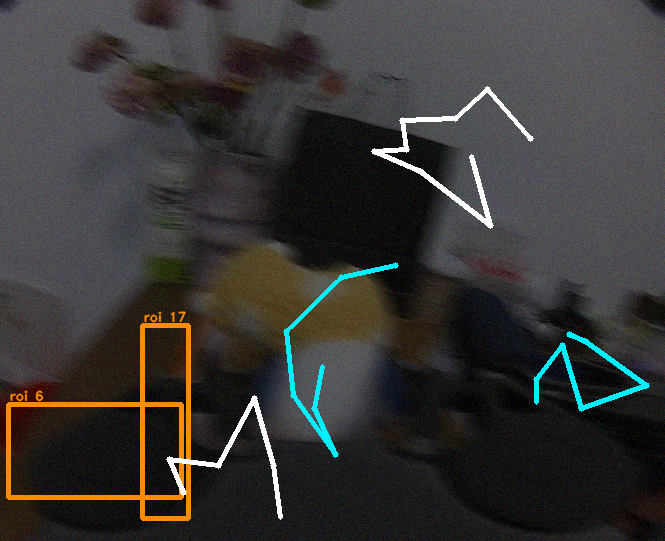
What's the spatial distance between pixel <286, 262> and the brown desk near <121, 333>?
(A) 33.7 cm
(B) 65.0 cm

A

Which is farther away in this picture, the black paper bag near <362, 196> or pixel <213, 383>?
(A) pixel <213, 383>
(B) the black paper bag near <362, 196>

B

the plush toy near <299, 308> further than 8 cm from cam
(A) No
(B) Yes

B

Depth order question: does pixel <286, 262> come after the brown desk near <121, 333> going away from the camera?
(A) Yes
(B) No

B

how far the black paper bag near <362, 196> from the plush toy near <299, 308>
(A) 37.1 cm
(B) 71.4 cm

A

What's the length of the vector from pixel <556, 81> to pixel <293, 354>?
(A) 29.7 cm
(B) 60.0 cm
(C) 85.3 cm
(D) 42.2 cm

C

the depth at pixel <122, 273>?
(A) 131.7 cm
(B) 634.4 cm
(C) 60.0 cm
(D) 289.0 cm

C

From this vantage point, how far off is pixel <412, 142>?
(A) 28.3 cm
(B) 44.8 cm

B

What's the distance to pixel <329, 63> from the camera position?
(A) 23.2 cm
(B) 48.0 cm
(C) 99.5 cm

B

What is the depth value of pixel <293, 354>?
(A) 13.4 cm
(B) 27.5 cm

A

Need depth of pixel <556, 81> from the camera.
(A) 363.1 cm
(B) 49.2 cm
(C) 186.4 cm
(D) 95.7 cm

B

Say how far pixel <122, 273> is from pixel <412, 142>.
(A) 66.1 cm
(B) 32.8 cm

A

